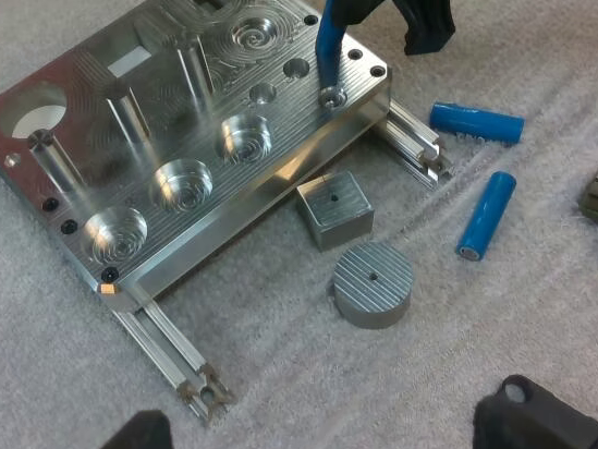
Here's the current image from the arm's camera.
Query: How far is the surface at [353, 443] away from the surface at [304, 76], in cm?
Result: roughly 24.3 centimeters
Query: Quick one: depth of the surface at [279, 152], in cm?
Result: roughly 43.2 centimeters
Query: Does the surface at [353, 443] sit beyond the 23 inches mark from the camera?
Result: no
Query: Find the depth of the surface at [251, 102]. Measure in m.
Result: roughly 0.453 meters
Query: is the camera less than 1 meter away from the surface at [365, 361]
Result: yes
